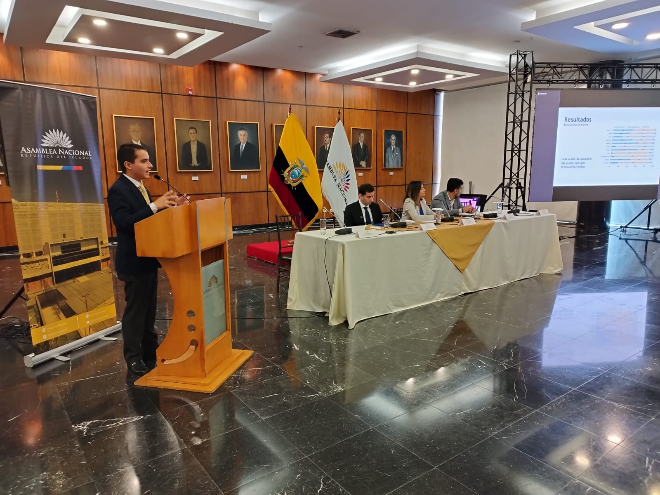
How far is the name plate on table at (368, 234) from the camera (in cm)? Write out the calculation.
Opposite edges: (356, 234), (377, 232)
Actual span ≈ 20.2 cm
Apparent span = sqrt((377 - 356)^2 + (234 - 232)^2) = 21 px
Focal length ≈ 440 px
Depth = focal length * actual span / apparent span = 440 * 20.2 / 21 = 423.2 cm
